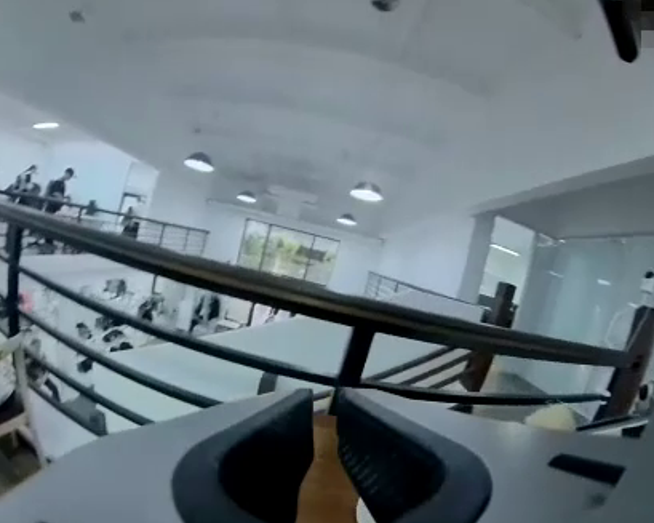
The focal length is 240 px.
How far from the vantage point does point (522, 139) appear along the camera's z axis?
2054 mm

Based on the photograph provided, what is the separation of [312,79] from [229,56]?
1.211 metres

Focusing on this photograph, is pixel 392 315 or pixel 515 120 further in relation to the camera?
pixel 515 120

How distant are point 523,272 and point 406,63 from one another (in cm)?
370.6

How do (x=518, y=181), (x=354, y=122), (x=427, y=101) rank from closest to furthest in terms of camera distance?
1. (x=518, y=181)
2. (x=427, y=101)
3. (x=354, y=122)

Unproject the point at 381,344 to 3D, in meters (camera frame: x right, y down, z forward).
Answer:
(0.503, 0.767, 2.128)

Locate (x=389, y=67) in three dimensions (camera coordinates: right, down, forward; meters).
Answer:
(0.802, -2.508, 2.622)

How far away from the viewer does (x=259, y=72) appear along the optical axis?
297.8 centimetres

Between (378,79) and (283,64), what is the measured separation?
1.302 meters

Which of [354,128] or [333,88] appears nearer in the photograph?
[333,88]

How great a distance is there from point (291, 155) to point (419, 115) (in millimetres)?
2525

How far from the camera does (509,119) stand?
2251mm

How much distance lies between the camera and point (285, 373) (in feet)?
1.968

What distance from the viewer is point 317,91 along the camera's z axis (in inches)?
129.16

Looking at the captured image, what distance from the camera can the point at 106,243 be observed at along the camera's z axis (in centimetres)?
55.9

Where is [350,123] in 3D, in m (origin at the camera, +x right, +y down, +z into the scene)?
(0.410, -2.364, 3.847)

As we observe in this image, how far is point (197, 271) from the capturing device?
576 millimetres

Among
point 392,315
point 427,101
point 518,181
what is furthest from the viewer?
point 427,101

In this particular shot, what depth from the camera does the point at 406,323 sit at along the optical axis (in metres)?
0.602

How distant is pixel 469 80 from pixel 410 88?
0.794 metres

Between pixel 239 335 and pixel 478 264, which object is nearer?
pixel 239 335

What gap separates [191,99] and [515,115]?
4.841 metres

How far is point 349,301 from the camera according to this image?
1.971ft
